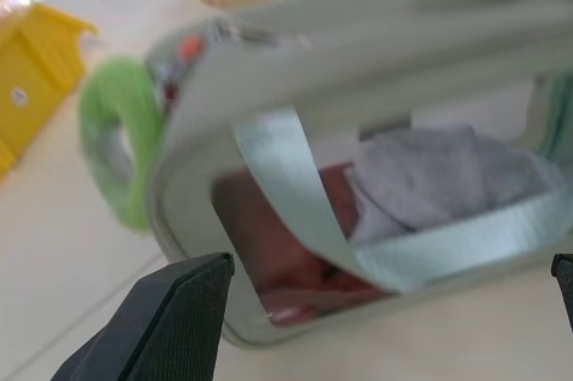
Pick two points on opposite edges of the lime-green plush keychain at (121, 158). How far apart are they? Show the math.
Actual span ≈ 6.8 cm
Endpoints: (121, 56), (121, 223)
Apparent span = 223 - 56 = 167 px
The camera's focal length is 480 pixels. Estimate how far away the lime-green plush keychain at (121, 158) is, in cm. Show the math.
Distance = focal length · actual span / apparent span = 480 · 6.8 / 167 = 19.5 cm
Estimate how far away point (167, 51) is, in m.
0.190
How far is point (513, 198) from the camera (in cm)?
22.9
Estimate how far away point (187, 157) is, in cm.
16.3
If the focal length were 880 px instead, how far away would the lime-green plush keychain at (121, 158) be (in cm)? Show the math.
Distance = focal length · actual span / apparent span = 880 · 6.8 / 167 = 35.8 cm
